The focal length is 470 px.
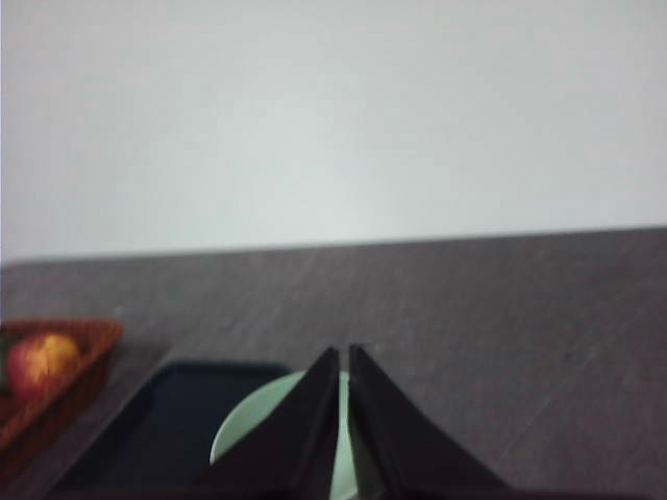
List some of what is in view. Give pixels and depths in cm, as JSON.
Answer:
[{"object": "tray", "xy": [172, 417], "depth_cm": 46.6}, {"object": "bowl", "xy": [247, 415], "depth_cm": 39.1}]

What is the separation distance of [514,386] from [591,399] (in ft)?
0.206

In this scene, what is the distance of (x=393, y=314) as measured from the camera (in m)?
0.578

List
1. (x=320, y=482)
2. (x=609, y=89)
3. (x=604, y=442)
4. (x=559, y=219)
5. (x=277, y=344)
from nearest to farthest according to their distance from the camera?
(x=320, y=482), (x=604, y=442), (x=277, y=344), (x=609, y=89), (x=559, y=219)

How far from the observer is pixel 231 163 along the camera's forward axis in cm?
77.1

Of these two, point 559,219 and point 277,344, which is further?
point 559,219

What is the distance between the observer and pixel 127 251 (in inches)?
35.60

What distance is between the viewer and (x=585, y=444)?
37.2cm

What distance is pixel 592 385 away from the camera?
42.3cm

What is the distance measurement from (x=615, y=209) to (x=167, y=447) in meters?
0.633

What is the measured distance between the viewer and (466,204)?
2.327 feet

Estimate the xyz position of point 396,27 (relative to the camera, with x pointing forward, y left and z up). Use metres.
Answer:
(0.631, -0.072, 0.295)

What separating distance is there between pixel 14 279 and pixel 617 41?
1038mm

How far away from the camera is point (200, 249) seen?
2.837 feet

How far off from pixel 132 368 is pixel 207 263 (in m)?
0.273

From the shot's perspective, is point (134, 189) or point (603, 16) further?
point (134, 189)

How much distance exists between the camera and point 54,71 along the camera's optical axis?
774 mm

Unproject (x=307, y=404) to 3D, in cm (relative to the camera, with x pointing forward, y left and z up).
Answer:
(9.2, 0.7, -3.0)
